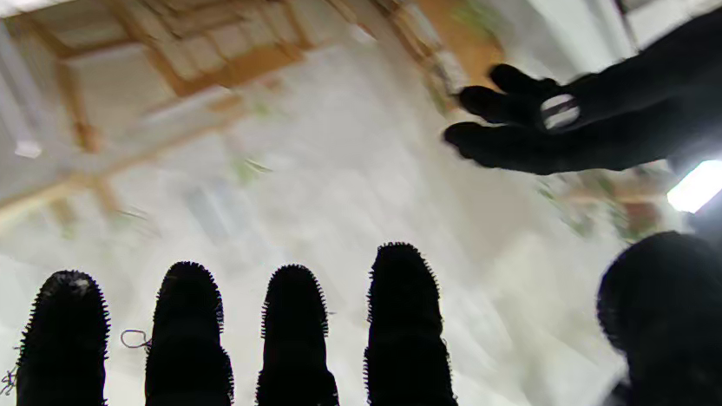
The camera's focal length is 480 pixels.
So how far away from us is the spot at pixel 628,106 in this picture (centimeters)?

24.7 cm.

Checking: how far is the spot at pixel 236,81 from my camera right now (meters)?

0.776 m.

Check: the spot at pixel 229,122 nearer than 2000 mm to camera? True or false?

True.

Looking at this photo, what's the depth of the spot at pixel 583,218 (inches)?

47.1 in.

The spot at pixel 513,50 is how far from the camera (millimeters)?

1170 mm.

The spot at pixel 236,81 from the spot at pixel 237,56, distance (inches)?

2.0 in.

